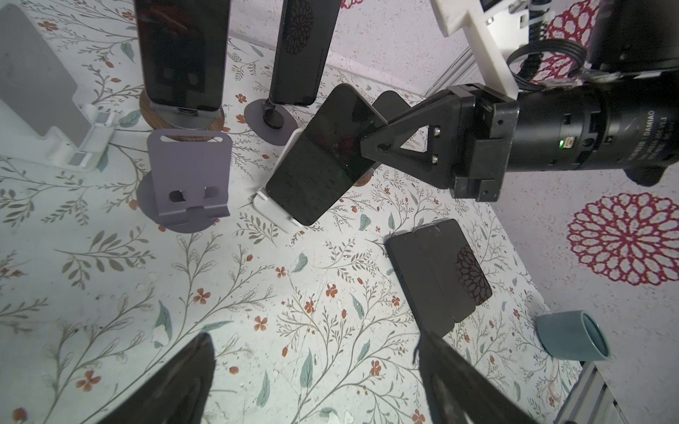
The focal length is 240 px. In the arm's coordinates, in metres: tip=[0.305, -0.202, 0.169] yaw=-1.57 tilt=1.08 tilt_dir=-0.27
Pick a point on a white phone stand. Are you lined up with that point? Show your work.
White phone stand: at (273, 211)
Where the gripper would land if lowered straight down: (236, 357)
Gap right in the picture ≈ 0.017 m
Gap up in the picture ≈ 0.145 m
Picture right, in the arm's axes = (cos(yaw), sin(yaw)) = (cos(-1.57), sin(-1.57)) = (0.001, -1.000)
Picture up, in the arm's axes = (-sin(yaw), cos(yaw)) = (1.000, 0.001)
Move = gap right × picture right + gap up × picture up = 0.017 × (0.001, -1.000) + 0.145 × (1.000, 0.001) = (0.145, -0.017) m
Target = tip + move = (0.305, -0.202) + (0.145, -0.017) = (0.450, -0.219) m
Distance to move = √(0.145² + (-0.017)²) = 0.146 m
Lined up (within 0.02 m)? 0.146 ≥ 0.02, so no
